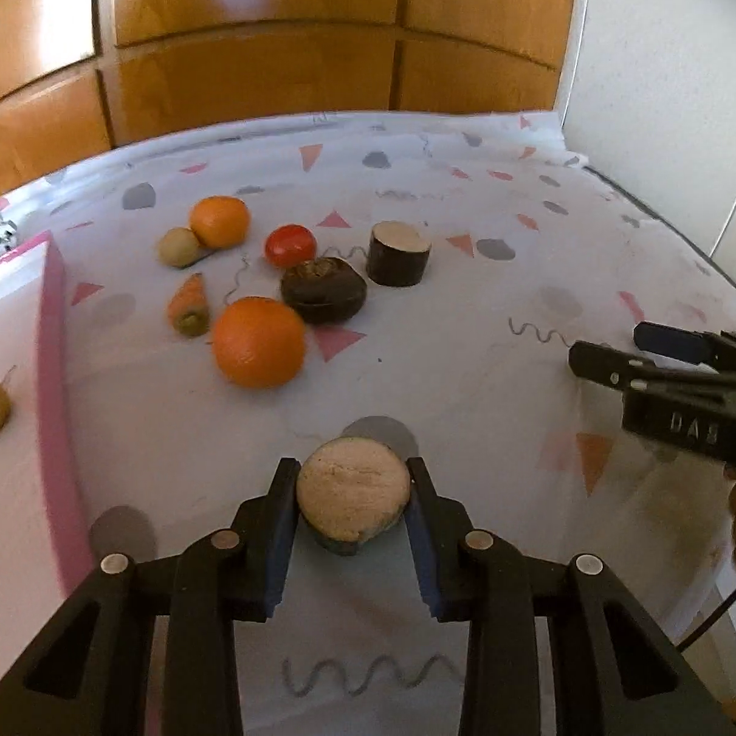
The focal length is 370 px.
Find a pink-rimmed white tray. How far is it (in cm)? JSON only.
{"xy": [55, 372], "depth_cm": 13.6}
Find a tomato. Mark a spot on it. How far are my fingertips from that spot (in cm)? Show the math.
Where the fingertips would meet: pixel (348, 465), depth: about 13.1 cm
Tomato: pixel (290, 245), depth: about 20.2 cm
Ahead = object depth - fingertip depth = 20.2 - 13.1 = 7.1 cm
Right of the fingertips: about -3.3 cm
Down from the fingertips: about -10.4 cm
Total distance = sqrt(ahead^2 + right^2 + down^2) = sqrt(7.1^2 + (-3.3)^2 + (-10.4)^2) = 13.0 cm
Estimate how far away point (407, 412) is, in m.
0.149
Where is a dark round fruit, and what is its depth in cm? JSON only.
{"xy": [324, 290], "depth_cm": 17.2}
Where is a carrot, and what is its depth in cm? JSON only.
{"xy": [189, 308], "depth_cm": 16.2}
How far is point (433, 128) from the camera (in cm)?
44.2
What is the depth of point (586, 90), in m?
0.449
